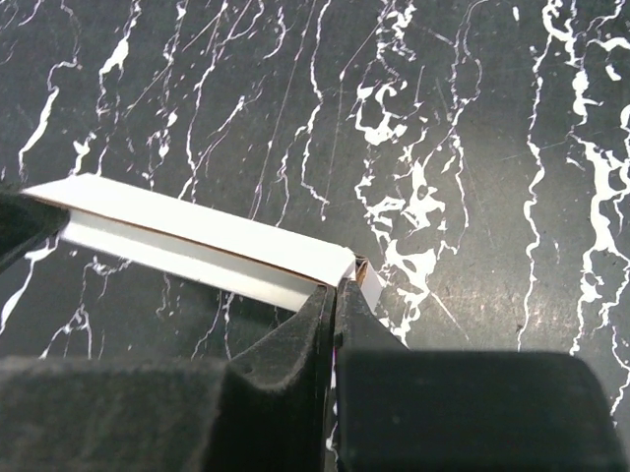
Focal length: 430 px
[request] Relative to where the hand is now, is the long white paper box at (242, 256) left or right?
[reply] Left.
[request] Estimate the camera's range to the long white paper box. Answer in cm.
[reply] ~15.0 centimetres.
